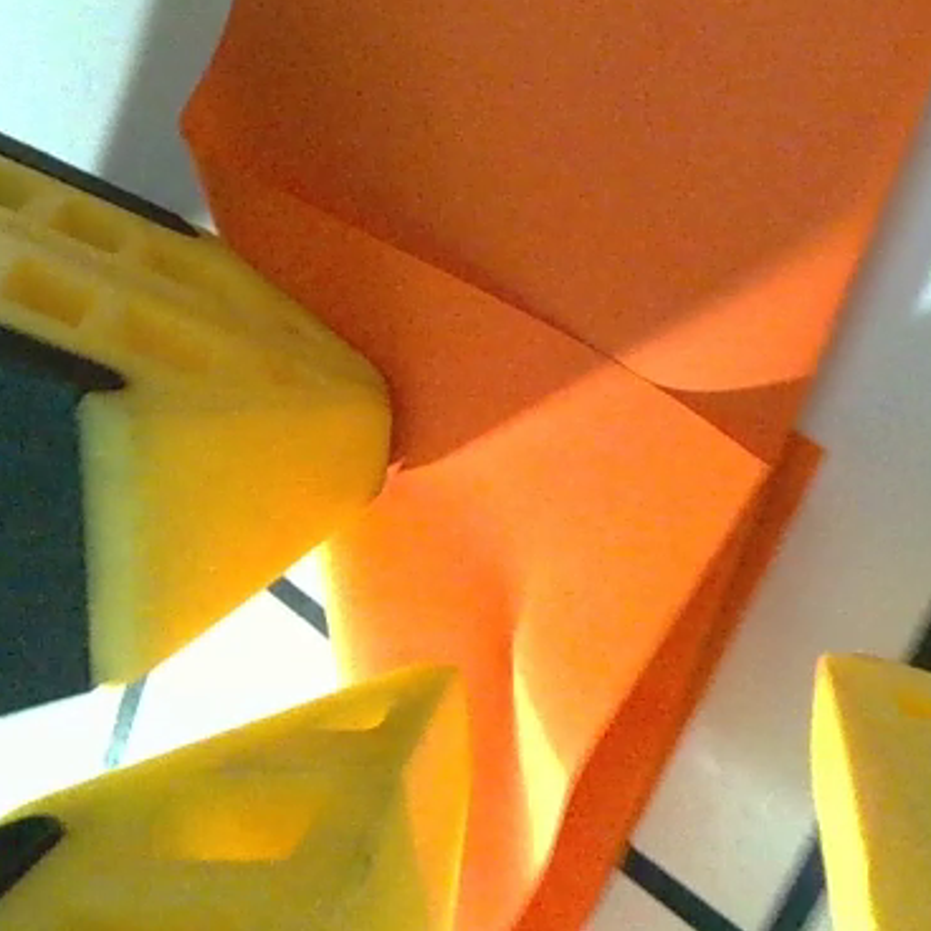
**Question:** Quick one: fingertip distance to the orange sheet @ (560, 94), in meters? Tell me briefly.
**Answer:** The gap between the jaw tips and the orange sheet @ (560, 94) is about 0.068 metres.

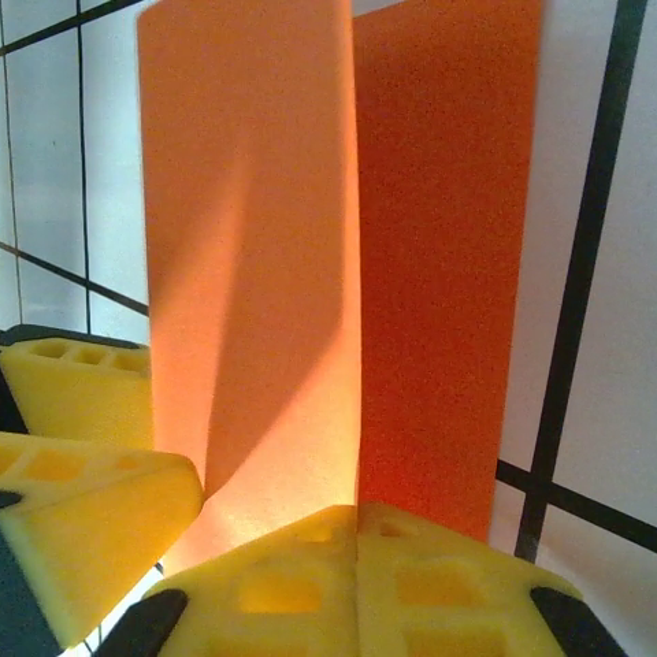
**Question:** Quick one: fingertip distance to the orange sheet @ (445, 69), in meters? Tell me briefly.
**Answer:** The gap between the jaw tips and the orange sheet @ (445, 69) is about 0.083 metres.

